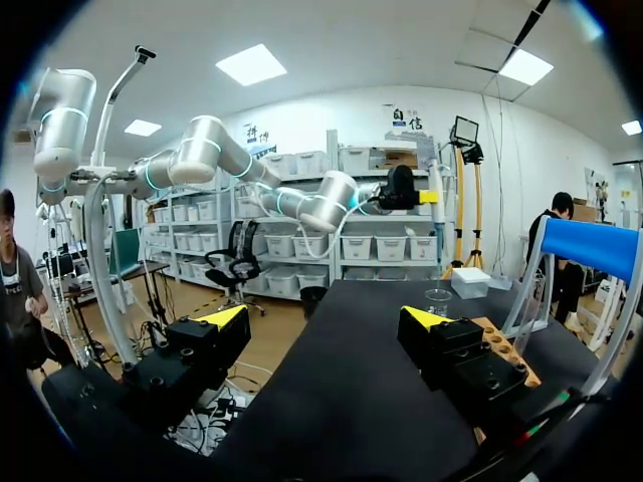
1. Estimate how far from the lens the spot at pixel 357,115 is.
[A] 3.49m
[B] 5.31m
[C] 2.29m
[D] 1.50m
[C] 2.29m
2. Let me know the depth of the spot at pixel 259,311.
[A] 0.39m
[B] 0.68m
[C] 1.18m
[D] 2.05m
[D] 2.05m
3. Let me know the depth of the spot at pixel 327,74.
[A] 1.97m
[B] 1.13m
[A] 1.97m
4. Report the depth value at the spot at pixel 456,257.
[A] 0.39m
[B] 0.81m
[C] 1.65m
[C] 1.65m
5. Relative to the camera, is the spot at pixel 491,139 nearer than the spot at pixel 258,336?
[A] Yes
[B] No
[B] No
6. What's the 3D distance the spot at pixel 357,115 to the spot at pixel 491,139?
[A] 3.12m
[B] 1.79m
[B] 1.79m
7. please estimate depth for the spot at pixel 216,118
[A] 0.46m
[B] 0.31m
[A] 0.46m
